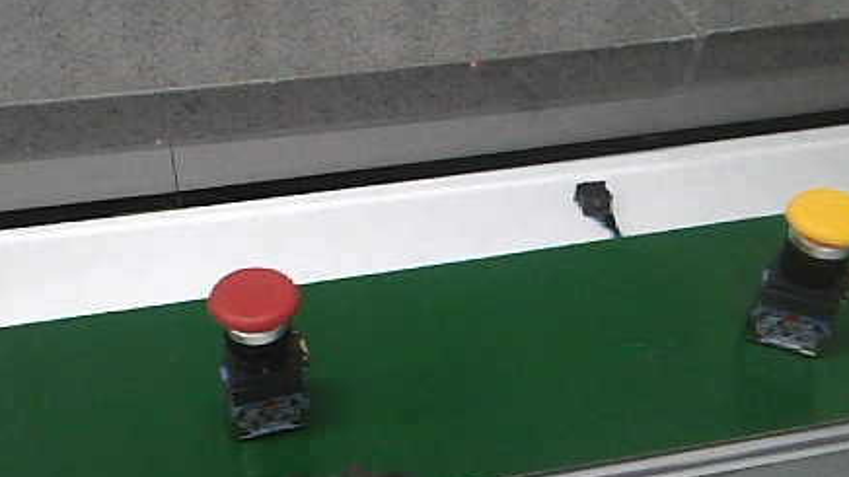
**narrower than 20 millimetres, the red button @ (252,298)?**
nope

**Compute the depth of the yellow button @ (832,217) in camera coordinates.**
431 millimetres

